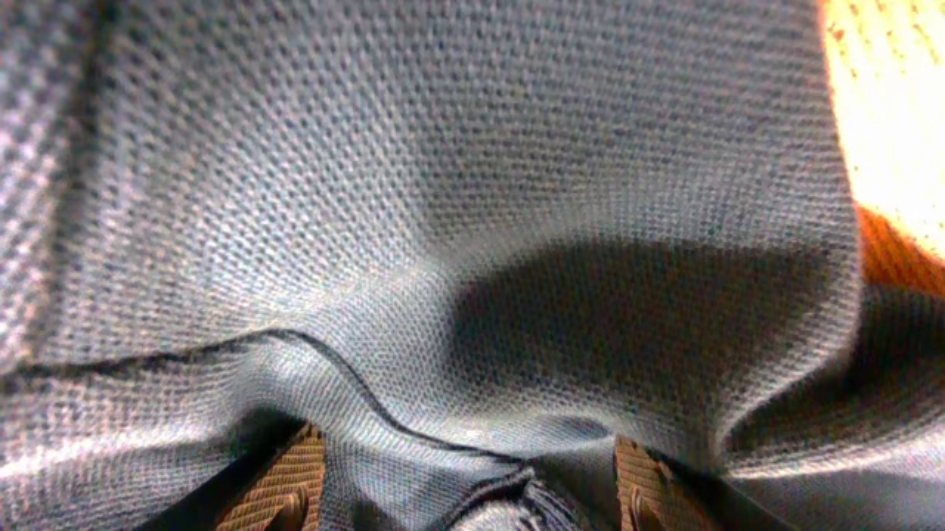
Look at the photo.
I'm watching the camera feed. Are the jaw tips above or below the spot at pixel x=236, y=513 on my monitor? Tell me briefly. In the shot, the jaw tips are above the spot at pixel x=236, y=513.
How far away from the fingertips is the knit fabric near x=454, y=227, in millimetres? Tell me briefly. Distance from the claw tips to the knit fabric near x=454, y=227 is estimated at 48 millimetres.
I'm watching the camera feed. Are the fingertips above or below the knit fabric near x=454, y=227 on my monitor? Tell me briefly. In the frame, the fingertips are below the knit fabric near x=454, y=227.
